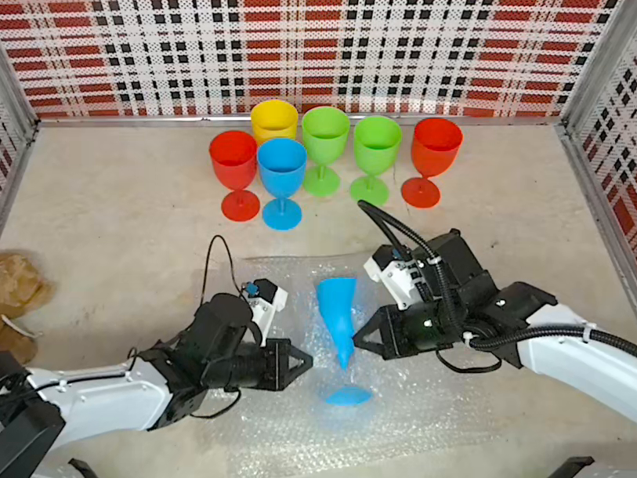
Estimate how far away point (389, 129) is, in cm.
102.7
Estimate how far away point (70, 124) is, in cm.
127.7
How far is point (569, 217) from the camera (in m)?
1.082
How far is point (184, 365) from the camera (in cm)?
68.1
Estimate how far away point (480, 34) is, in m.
1.132
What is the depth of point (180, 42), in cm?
114.0
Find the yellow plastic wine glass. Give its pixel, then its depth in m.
(280, 117), 1.060 m
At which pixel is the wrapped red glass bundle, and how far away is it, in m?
(233, 154), 0.963 m
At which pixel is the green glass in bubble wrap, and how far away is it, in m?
(327, 125), 1.025 m
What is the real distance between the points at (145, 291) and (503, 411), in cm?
59.9
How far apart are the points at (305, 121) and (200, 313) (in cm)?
44.6
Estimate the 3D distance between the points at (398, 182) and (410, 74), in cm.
25.0
